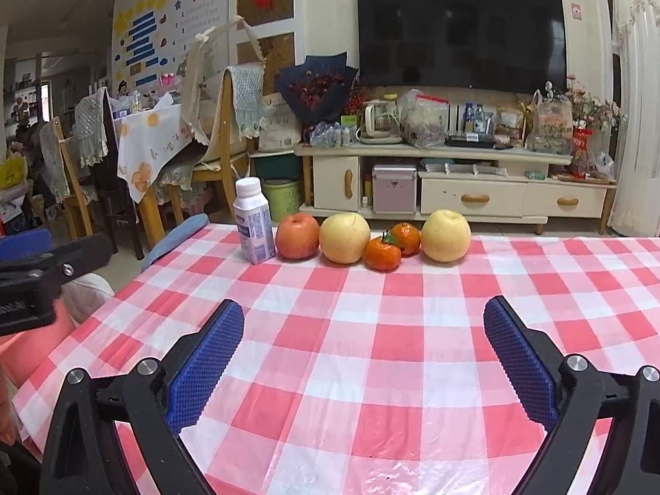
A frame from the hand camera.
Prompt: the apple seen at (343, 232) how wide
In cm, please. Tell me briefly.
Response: roughly 8 cm

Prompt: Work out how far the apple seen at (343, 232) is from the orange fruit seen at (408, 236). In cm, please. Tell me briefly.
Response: roughly 10 cm

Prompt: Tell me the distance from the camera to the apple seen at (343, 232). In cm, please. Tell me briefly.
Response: Estimated at 44 cm.

